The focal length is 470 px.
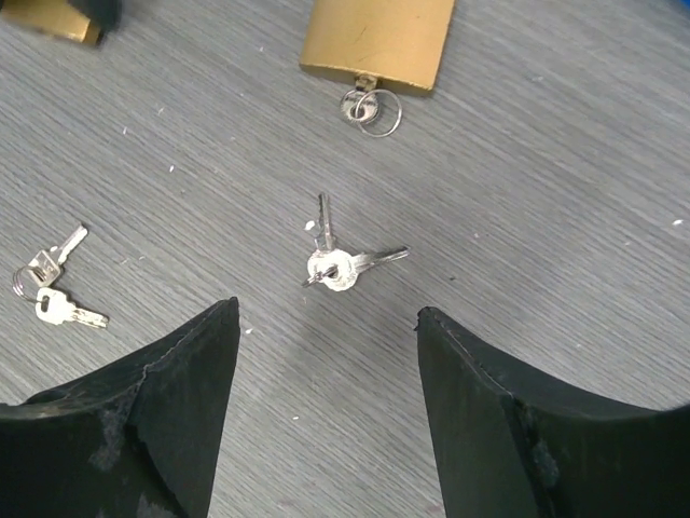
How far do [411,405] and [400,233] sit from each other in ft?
0.276

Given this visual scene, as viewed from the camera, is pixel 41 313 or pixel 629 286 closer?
pixel 629 286

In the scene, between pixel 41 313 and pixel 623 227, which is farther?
pixel 41 313

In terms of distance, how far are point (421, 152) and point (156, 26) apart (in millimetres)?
158

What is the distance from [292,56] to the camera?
0.789 ft

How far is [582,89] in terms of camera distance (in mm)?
226

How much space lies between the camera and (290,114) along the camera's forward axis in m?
0.239

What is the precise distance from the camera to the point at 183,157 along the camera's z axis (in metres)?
0.244

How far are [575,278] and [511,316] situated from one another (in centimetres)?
3.5

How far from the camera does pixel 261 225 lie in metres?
0.239

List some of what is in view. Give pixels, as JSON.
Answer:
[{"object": "key ring", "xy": [371, 108]}]

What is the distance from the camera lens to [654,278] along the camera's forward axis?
220mm

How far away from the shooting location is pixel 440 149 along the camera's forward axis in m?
0.231

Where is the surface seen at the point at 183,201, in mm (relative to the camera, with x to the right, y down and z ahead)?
(-85, -30, 243)

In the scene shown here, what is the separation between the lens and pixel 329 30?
223 mm

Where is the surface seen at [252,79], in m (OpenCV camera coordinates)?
(-0.048, -0.094, 0.242)

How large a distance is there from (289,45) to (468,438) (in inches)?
8.49
